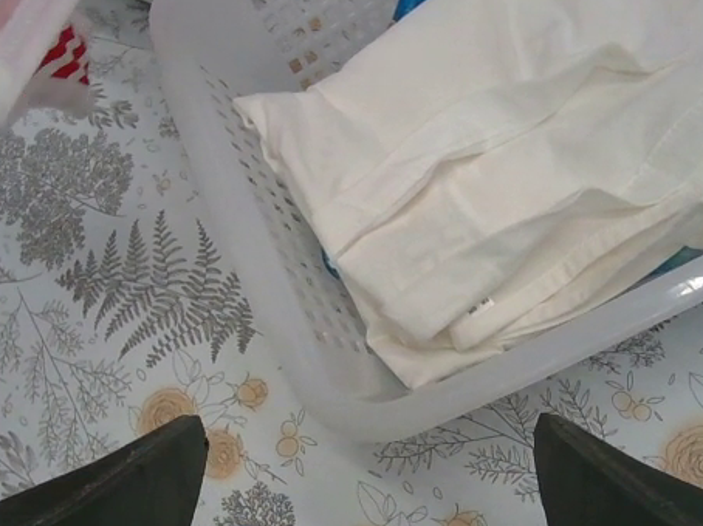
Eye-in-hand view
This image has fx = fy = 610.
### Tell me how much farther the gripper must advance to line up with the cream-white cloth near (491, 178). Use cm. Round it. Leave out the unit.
16

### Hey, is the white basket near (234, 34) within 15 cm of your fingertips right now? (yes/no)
no

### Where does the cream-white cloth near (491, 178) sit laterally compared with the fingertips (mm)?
right: 56

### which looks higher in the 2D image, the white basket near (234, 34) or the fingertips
the white basket near (234, 34)

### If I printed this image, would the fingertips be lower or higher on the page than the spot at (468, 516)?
higher

